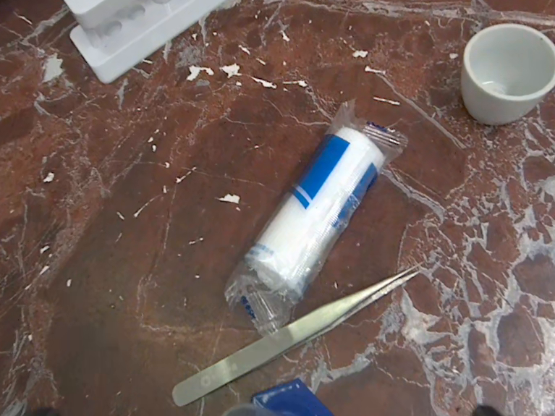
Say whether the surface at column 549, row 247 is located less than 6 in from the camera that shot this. no
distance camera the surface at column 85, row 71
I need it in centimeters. roughly 31.6 cm
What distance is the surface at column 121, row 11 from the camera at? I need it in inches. roughly 11.6 in
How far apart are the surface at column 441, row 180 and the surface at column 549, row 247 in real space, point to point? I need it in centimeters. roughly 5.9 cm
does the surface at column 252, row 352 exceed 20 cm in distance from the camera yes
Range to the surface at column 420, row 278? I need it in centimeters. roughly 25.0 cm
